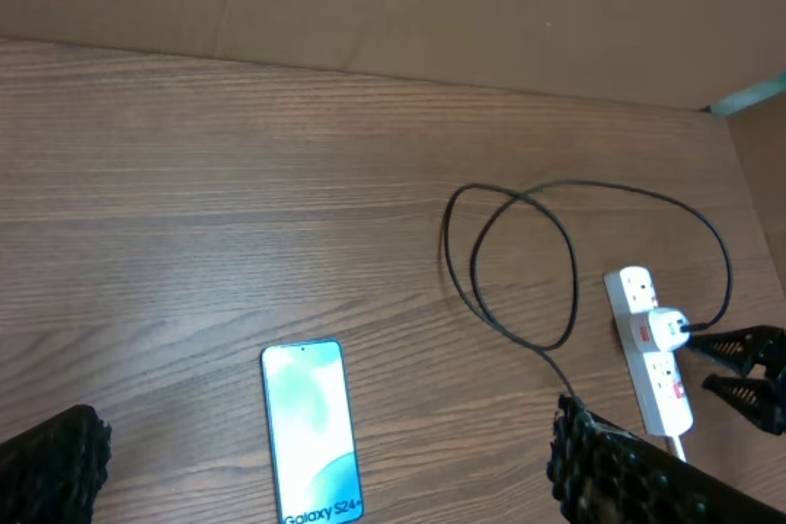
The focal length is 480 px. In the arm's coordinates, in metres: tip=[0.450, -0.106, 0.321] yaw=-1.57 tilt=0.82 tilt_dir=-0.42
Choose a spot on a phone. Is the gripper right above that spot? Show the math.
Phone: at (319, 488)
Going straight down, the gripper lands at: (172, 402)
Offset right in the image ≈ 0.127 m
Offset up in the image ≈ -0.070 m
Image right, in the arm's axes = (cos(yaw), sin(yaw)) = (cos(-1.57), sin(-1.57)) = (0.001, -1.000)
Image up, in the arm's axes = (-sin(yaw), cos(yaw)) = (1.000, 0.001)
Move = offset right · image right + offset up · image up = 0.127 · (0.001, -1.000) + (-0.070) · (1.000, 0.001) = (-0.070, -0.127) m
Target = tip + move = (0.450, -0.106) + (-0.070, -0.127) = (0.380, -0.233) m
Distance to move = √((-0.070)² + (-0.127)²) = 0.145 m
Lined up (within 0.02 m)? 0.145 ≥ 0.02, so no
